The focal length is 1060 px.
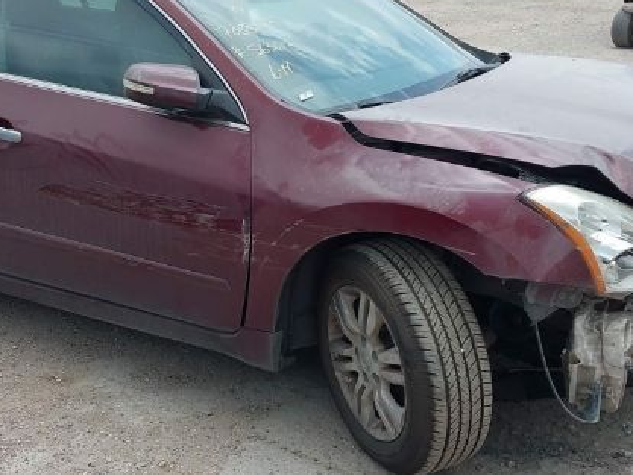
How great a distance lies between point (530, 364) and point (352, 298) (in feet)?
2.03

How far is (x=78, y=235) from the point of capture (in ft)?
12.3

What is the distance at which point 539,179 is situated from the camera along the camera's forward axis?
3.12 meters

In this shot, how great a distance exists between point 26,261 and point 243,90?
1128 mm

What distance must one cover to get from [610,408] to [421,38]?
1.81 m

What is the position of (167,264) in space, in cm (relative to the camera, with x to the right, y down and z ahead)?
(-50, 9, 358)

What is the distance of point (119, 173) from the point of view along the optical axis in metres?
3.60

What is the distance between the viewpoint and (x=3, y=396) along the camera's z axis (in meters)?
3.80

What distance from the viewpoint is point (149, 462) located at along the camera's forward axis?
11.2 ft

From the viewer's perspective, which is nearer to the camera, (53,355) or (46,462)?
(46,462)

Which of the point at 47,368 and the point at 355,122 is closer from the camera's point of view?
the point at 355,122

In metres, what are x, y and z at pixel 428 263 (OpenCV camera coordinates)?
(0.33, 0.08, 3.17)

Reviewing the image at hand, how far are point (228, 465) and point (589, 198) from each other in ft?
4.58

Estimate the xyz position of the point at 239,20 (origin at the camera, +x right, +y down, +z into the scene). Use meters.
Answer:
(-0.28, -0.77, 3.75)

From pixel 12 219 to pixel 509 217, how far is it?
1887mm

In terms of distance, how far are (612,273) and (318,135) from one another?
0.98m

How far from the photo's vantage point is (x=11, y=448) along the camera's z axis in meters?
3.47

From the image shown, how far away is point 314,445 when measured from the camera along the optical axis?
355cm

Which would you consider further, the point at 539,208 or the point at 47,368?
the point at 47,368

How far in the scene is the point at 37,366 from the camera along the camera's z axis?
4037 millimetres

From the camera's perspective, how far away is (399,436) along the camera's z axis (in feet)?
10.6
